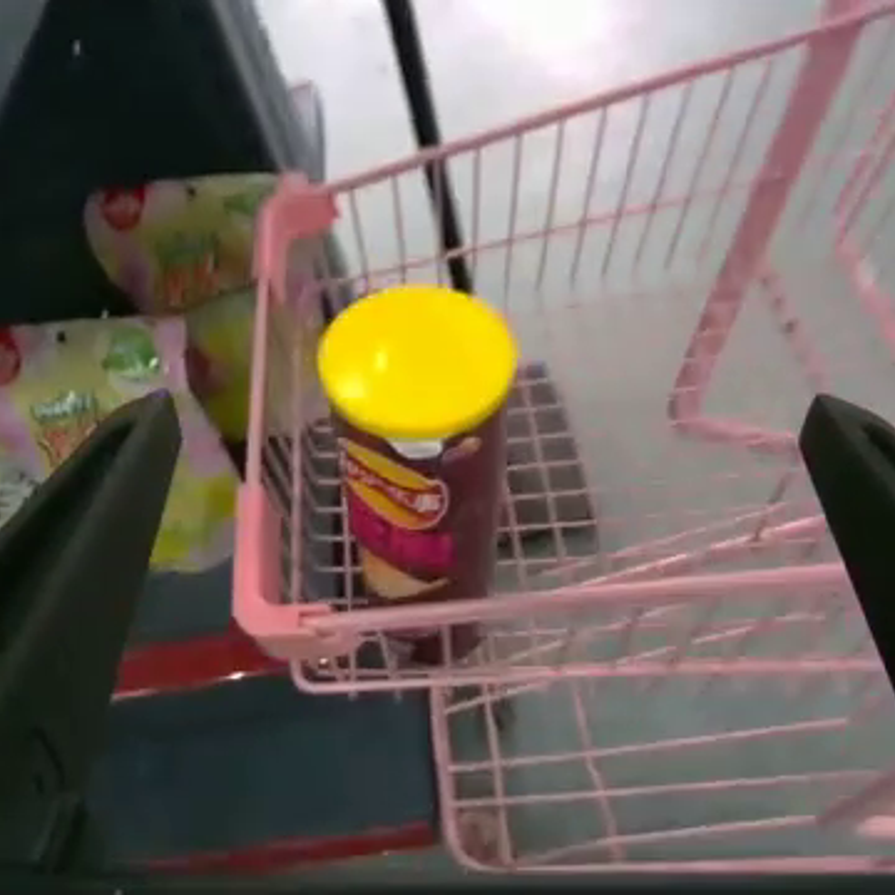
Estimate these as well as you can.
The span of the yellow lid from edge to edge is 67 millimeters.
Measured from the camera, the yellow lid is 286 millimeters away.
